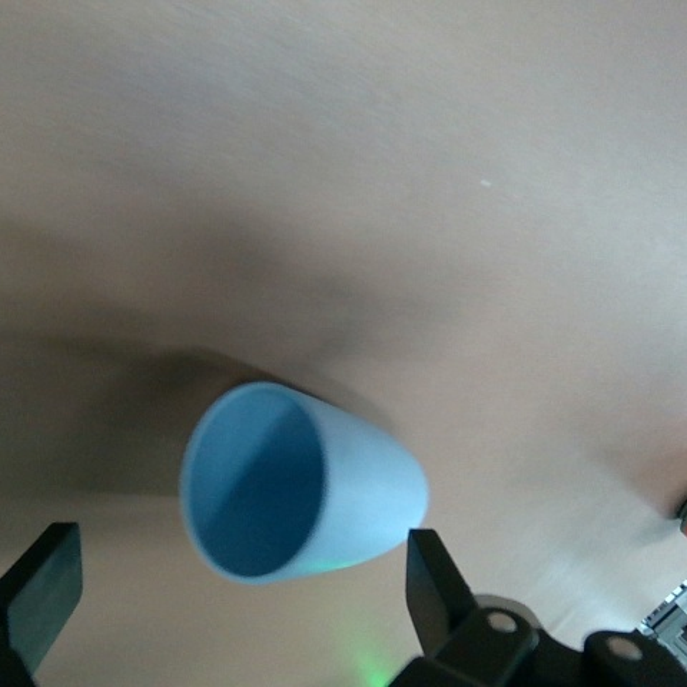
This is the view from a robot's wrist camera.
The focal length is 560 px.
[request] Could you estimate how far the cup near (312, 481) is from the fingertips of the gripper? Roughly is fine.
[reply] Roughly 0.13 metres.
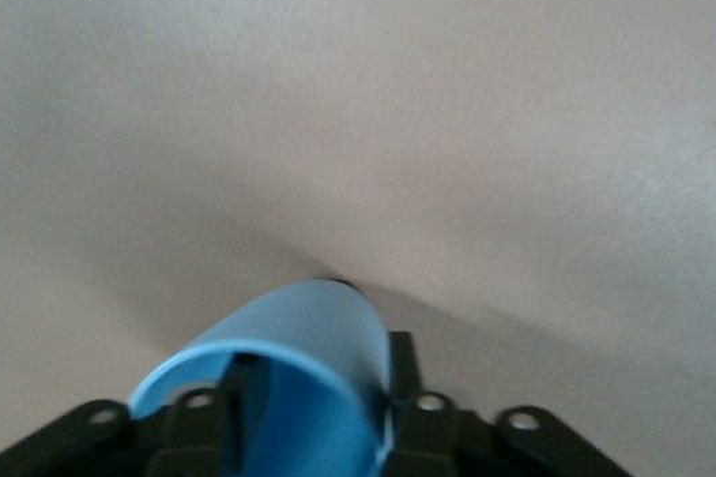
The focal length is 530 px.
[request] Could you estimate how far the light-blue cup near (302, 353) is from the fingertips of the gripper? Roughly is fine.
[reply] Roughly 0.03 metres.
